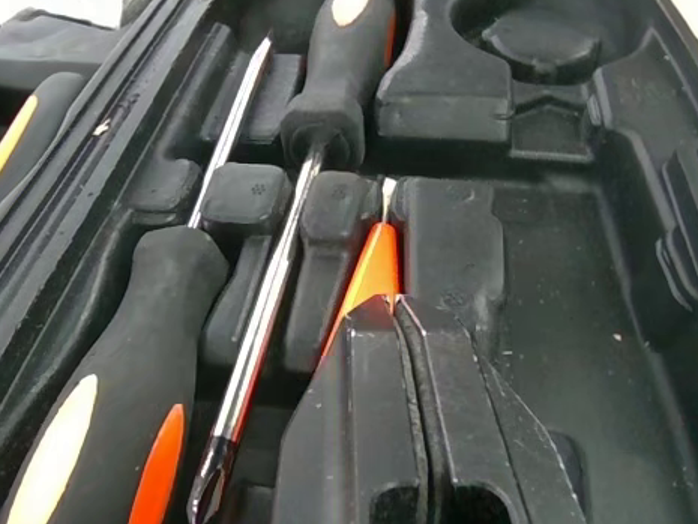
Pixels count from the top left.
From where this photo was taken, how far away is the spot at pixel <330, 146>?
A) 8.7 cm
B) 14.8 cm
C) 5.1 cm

B)

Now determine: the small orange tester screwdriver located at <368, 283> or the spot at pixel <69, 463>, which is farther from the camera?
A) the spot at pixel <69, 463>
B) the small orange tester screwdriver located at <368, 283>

B)

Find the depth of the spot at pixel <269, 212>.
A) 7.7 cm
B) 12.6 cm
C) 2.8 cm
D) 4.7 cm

B)

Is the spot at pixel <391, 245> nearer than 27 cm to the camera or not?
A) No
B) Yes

B)

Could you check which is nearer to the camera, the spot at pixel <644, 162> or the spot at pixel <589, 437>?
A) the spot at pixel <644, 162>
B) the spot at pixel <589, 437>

B)

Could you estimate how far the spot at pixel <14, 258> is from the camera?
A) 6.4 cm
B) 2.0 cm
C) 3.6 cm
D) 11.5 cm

D)

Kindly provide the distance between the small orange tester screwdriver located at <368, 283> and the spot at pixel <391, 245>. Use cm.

1.2 cm.

